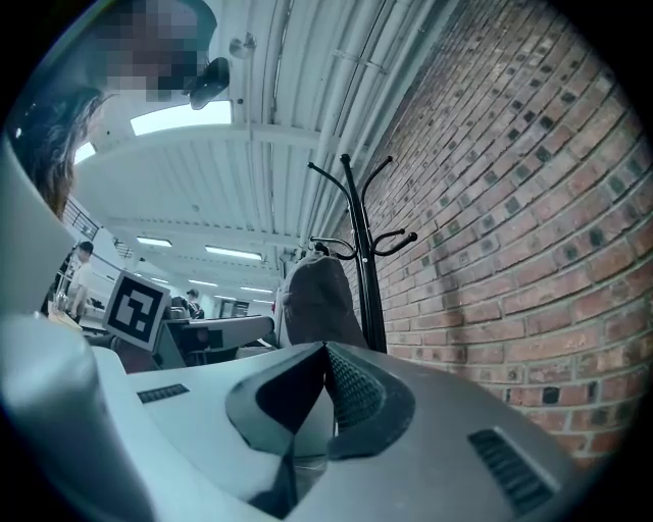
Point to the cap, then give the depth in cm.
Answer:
(318, 303), 25.9 cm

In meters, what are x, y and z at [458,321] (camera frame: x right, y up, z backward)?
(0.420, -0.195, -0.384)

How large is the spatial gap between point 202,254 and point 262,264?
5.608ft

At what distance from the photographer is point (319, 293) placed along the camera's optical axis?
0.266m

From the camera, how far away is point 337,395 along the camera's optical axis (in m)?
0.085

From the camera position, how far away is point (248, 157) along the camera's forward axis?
152.0 cm

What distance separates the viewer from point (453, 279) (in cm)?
43.4

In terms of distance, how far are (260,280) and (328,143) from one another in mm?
3301

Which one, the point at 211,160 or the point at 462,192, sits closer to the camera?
the point at 462,192

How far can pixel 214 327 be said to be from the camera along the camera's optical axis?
13.2 cm

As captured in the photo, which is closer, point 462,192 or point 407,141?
point 462,192

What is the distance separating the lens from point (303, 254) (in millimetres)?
2926

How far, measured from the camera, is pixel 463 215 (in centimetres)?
41.2

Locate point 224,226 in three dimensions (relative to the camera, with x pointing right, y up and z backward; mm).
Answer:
(-2032, 674, -2711)

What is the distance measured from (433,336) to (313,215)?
193.0 centimetres

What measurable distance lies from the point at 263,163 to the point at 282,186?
391mm

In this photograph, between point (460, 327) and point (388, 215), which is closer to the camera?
point (460, 327)

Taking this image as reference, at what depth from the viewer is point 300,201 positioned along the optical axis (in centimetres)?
219.1
